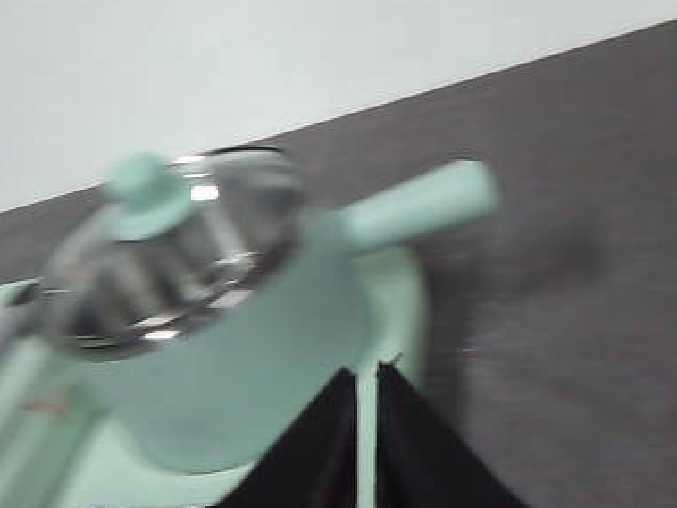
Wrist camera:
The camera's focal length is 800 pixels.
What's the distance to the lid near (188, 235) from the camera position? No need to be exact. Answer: 41cm
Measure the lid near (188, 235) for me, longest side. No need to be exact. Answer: 15cm
